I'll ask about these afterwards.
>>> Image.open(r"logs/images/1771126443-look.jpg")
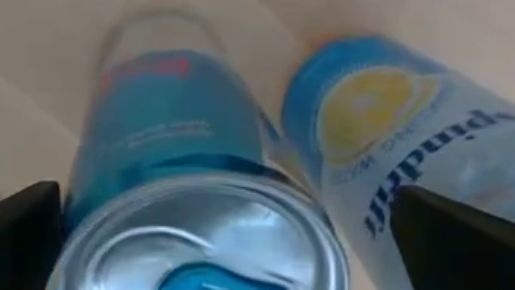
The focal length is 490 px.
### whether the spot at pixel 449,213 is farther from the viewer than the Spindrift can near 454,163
No.

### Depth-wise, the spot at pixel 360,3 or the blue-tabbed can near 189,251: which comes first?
The blue-tabbed can near 189,251.

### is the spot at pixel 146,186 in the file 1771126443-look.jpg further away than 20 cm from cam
No.

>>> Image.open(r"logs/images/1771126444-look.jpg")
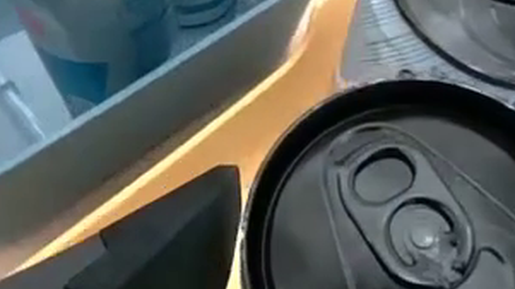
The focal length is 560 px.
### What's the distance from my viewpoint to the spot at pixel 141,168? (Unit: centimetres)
24.4 cm.

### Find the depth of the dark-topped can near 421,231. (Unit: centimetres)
7.6 cm.

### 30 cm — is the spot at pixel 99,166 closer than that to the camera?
Yes.

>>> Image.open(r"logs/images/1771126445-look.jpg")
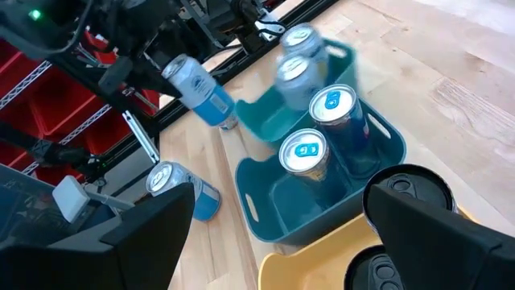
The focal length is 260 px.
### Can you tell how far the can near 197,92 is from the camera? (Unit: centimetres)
40.7 cm.

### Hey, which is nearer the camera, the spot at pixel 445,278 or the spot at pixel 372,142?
The spot at pixel 445,278.

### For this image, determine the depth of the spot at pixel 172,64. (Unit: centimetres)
40.1 cm.

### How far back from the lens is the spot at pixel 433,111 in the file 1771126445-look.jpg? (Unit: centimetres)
36.1 cm.

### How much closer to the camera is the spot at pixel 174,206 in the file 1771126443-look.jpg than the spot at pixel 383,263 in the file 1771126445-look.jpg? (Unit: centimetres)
8.4 cm.

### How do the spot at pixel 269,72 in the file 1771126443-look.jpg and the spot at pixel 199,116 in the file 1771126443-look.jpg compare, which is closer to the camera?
The spot at pixel 199,116 in the file 1771126443-look.jpg.

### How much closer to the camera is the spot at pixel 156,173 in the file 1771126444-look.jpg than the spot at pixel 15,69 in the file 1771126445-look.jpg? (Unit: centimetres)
114.9 cm.

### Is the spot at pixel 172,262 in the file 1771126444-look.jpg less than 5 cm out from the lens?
No.

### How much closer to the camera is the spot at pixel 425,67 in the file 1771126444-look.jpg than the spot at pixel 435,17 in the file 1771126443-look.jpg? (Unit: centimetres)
11.6 cm.

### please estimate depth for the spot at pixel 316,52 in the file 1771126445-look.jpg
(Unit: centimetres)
38.5 cm.

